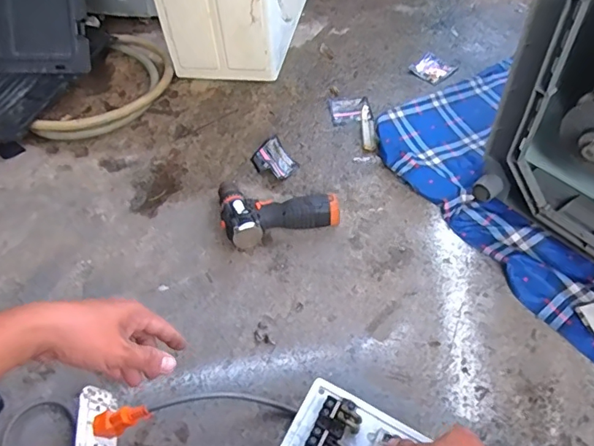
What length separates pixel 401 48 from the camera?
1.190m

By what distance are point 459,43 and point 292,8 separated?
437 mm

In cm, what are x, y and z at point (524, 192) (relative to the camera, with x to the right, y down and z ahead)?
(37.3, -5.1, 79.2)

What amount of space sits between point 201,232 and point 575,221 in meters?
0.625

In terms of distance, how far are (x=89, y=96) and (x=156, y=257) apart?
0.524 m

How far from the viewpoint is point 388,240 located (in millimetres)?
843

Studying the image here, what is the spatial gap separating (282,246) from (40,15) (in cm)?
91.9

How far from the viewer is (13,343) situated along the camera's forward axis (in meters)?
0.382

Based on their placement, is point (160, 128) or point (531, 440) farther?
point (160, 128)

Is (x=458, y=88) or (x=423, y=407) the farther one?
(x=458, y=88)

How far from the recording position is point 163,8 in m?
1.049

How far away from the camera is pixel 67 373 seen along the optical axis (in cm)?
72.8

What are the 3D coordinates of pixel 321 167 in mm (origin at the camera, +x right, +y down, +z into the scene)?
(49, -112, 957)

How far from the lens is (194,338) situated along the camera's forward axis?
2.473ft

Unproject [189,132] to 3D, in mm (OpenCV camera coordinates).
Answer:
(-233, -198, 1039)

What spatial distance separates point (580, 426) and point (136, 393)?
607 mm

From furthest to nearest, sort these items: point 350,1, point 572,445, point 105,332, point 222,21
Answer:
point 350,1
point 222,21
point 572,445
point 105,332

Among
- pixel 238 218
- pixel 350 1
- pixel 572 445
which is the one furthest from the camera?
pixel 350 1

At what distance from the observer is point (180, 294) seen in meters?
0.803

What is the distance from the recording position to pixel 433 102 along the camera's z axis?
102.1 centimetres

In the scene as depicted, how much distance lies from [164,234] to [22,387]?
0.317m

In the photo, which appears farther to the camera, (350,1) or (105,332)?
(350,1)

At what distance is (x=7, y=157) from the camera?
3.406 feet
